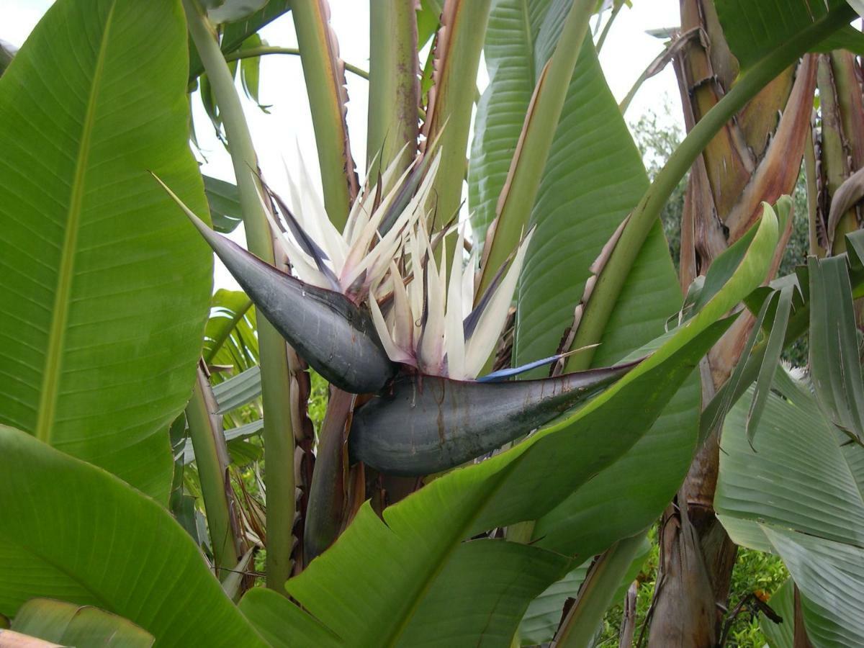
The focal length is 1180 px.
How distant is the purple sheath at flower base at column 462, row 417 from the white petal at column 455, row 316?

About 4.1 inches.

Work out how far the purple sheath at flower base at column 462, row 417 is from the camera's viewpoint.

About 45.2 inches.

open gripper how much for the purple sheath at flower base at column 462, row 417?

About 3.1 inches.

